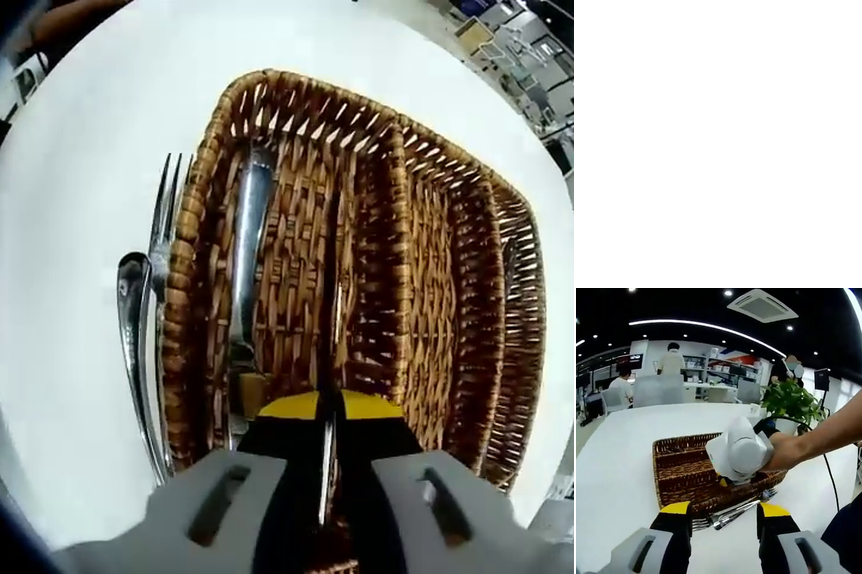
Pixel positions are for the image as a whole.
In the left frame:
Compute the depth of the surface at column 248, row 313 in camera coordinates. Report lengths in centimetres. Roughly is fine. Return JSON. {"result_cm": 12}
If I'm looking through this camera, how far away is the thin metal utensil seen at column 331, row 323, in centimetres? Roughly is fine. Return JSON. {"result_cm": 13}
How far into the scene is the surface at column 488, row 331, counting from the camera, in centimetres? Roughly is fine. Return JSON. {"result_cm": 12}
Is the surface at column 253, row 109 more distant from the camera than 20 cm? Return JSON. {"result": false}
